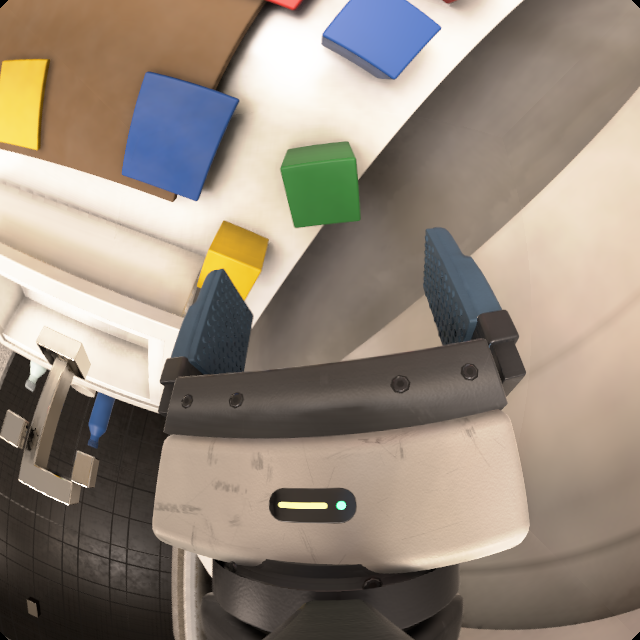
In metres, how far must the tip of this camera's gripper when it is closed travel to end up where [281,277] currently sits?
0.206

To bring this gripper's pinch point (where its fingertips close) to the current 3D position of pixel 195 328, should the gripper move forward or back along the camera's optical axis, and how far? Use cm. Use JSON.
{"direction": "back", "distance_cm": 2.9}

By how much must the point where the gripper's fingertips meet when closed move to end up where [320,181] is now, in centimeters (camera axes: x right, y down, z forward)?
(-0.4, -7.9, 4.9)

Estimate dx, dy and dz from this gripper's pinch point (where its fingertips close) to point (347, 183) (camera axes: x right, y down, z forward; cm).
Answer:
(1.6, -7.9, 5.0)

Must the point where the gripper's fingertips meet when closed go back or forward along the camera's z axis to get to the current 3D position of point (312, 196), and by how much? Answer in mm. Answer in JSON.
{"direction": "forward", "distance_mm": 59}

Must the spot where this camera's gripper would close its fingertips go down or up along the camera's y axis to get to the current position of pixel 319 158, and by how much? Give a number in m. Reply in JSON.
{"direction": "up", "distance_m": 0.095}

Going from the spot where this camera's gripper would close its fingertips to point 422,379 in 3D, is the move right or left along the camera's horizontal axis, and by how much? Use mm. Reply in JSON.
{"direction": "right", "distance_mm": 21}

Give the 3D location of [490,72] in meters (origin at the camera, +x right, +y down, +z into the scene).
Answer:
(0.424, -0.615, 0.366)

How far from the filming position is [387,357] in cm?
6.7

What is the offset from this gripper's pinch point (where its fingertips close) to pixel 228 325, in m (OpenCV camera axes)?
(-0.046, 0.024, -0.009)

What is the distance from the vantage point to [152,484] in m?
1.157

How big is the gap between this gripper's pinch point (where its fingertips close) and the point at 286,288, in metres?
1.068

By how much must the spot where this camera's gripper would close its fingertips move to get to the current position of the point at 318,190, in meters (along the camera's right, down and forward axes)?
(-0.005, -0.075, 0.055)

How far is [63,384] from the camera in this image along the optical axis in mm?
229

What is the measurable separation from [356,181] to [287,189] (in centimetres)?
5.1

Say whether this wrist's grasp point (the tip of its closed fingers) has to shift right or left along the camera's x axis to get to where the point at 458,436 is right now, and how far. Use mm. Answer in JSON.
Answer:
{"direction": "right", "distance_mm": 26}

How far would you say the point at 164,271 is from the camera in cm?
25.1

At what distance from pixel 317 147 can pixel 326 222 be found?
2.64 inches

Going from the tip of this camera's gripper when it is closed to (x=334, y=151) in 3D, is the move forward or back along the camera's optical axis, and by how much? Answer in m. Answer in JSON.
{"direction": "forward", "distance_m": 0.049}

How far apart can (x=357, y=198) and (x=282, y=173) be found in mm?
59
